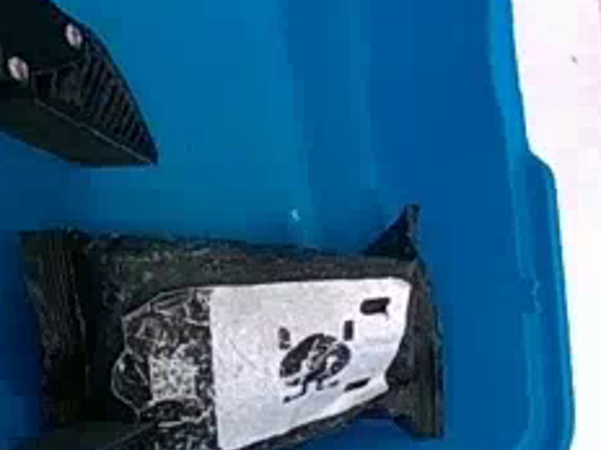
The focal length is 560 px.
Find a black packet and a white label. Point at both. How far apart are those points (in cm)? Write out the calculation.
Black packet: pixel (237, 342), depth ≈ 16.8 cm
White label: pixel (306, 337), depth ≈ 18.1 cm
Offset in the image plane ≈ 2.0 cm
Depth offset = 18.1 - 16.8 = 1.3 cm
Distance = sqrt(offset in the image plane^2 + depth offset^2) = sqrt(2.0^2 + 1.3^2) = 2.4 cm
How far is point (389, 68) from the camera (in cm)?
23.4
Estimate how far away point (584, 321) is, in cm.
35.1
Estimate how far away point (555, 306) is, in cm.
21.1
